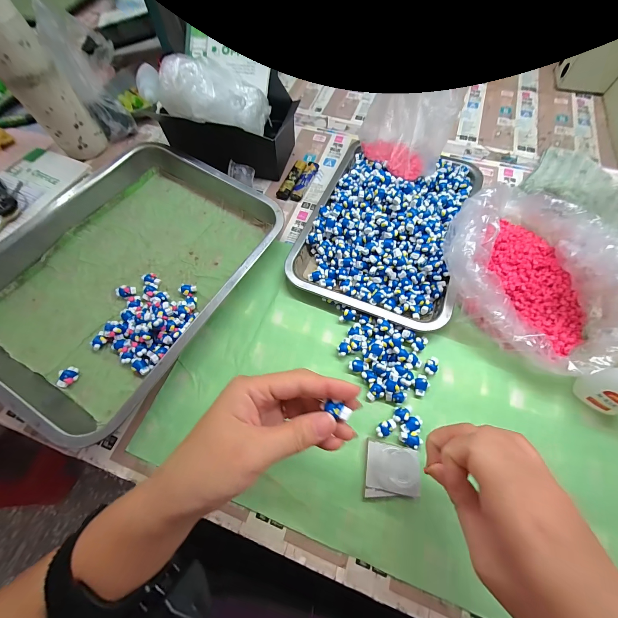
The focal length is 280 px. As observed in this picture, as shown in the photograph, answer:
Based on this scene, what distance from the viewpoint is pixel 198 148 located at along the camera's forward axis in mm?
430

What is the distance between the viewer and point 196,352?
330 millimetres

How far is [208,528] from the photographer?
0.33 metres

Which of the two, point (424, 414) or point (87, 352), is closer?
point (424, 414)

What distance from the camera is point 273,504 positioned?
25.9 cm

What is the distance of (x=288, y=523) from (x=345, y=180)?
41.9cm

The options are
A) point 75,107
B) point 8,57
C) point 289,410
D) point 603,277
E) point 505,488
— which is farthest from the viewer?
point 75,107

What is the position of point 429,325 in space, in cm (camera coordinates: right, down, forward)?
(14.0, 1.9, 32.1)

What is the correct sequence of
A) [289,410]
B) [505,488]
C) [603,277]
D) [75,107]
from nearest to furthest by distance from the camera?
[505,488], [289,410], [603,277], [75,107]

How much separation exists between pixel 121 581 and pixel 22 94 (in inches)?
21.42

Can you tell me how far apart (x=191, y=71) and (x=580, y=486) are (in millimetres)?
626

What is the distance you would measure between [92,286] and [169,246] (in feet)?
0.36

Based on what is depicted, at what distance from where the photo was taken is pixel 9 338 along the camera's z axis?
338mm

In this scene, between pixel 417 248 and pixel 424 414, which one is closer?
pixel 424 414

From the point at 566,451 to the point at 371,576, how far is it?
0.23 m

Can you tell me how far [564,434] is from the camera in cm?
28.4

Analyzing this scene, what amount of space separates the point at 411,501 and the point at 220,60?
0.61m

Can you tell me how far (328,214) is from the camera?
1.233 feet

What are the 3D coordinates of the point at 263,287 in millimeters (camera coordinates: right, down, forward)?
(-61, -29, 367)

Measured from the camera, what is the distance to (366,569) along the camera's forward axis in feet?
0.78

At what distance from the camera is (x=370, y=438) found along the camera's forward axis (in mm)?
282

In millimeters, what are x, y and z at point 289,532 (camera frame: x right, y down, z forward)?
(-18, 204, 251)

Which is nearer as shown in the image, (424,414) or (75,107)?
(424,414)
